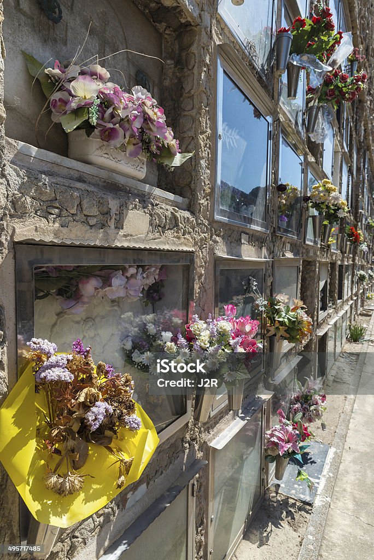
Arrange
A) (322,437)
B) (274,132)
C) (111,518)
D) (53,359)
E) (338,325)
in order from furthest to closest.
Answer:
1. (338,325)
2. (322,437)
3. (274,132)
4. (111,518)
5. (53,359)

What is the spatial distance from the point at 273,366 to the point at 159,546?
2.04 meters

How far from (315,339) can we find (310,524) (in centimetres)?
311

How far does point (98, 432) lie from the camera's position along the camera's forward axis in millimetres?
1136

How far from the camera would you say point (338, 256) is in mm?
8477

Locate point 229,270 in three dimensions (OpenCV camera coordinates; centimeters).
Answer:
(33, -7, 274)

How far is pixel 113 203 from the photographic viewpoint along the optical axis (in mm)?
1496

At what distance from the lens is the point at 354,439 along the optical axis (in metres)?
5.00

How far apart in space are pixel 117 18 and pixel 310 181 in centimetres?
428

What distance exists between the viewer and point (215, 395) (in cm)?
233

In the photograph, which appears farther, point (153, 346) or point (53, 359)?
point (153, 346)

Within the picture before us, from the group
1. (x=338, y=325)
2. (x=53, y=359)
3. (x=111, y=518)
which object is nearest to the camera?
(x=53, y=359)

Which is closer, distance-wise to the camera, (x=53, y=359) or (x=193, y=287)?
(x=53, y=359)

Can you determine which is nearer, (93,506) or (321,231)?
(93,506)

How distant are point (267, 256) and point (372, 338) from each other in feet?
29.4

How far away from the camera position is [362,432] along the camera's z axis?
5.18m

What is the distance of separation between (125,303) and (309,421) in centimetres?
370

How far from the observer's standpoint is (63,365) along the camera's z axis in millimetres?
1066

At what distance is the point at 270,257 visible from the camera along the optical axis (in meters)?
3.66

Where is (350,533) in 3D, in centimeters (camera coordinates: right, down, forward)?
(154, 239, 330)

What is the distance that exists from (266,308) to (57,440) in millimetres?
2639

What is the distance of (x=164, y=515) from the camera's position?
206cm

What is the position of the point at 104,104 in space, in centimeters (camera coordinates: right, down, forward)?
(-31, -66, 132)
